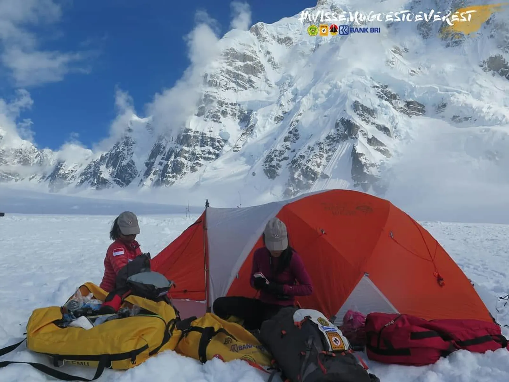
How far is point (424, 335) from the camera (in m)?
3.367
